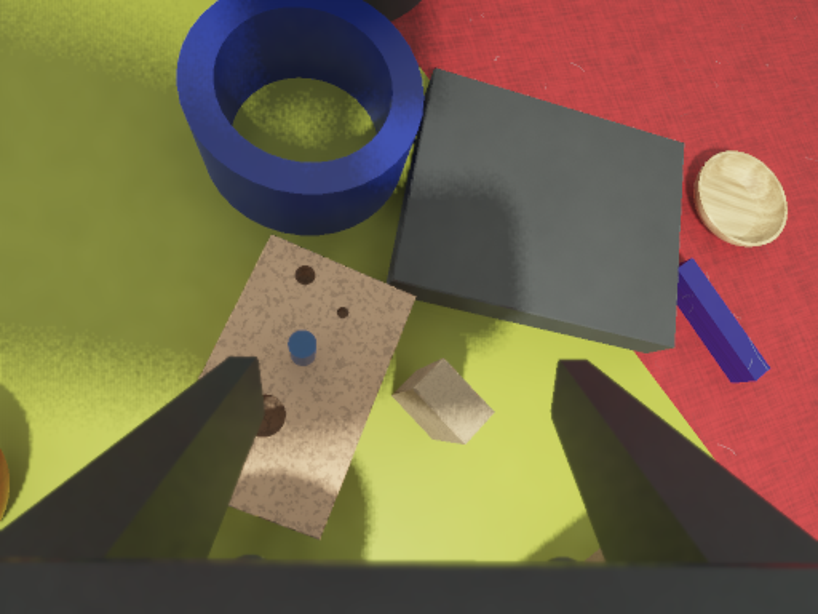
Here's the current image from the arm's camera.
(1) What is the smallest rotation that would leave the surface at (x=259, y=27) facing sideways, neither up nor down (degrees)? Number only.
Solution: 0
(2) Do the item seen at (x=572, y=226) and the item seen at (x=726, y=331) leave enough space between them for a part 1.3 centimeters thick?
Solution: nope
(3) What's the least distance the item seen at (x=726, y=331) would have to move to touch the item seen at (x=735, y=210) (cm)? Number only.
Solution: 2.8
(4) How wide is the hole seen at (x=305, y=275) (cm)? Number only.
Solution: 0.9
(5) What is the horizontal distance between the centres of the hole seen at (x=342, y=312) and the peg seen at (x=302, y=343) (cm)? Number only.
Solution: 2.4
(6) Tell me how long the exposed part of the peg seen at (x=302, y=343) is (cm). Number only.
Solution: 2.9
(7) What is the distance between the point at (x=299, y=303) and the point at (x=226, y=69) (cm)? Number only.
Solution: 11.3
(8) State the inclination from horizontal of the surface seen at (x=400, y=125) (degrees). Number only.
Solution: 0
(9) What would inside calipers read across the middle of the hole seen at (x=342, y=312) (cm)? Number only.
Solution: 0.5
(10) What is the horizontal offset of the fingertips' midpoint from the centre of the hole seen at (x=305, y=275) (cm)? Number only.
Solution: 5.9
